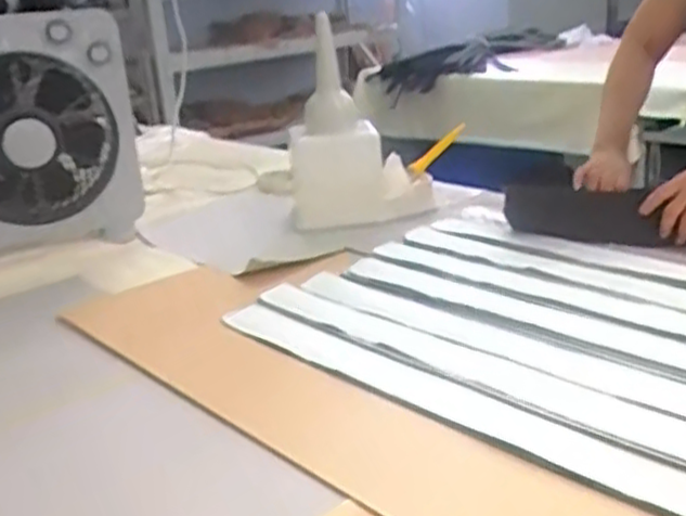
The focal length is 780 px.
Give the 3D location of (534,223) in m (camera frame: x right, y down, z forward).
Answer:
(0.285, -0.051, 1.161)

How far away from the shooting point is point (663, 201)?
1036mm

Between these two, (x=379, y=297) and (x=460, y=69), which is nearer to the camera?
(x=379, y=297)

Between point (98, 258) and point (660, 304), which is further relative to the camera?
point (98, 258)

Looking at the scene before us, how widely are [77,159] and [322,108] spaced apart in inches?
15.30

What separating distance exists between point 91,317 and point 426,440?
0.543 m

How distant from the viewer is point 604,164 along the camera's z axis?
111.6 cm

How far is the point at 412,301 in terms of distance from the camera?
0.983m

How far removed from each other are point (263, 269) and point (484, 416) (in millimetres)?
466

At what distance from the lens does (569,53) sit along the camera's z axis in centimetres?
258.7

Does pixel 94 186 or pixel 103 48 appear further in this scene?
pixel 94 186

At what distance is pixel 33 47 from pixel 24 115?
139mm

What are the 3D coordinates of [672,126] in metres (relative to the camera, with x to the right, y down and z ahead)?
(0.865, -0.346, 2.041)

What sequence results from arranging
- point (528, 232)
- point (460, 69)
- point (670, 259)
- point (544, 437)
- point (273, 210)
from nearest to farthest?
point (544, 437) → point (670, 259) → point (528, 232) → point (273, 210) → point (460, 69)

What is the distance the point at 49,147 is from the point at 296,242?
0.403m

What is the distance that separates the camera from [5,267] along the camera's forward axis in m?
1.173

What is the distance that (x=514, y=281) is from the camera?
1002mm

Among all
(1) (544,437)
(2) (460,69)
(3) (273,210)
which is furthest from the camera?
(2) (460,69)

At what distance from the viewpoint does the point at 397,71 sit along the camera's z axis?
8.108 ft

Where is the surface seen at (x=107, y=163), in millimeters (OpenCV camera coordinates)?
(-352, -142, 1179)

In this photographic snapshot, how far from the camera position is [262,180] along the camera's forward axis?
1.476 meters

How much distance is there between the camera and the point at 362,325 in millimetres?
940

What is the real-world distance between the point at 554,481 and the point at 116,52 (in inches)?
32.81
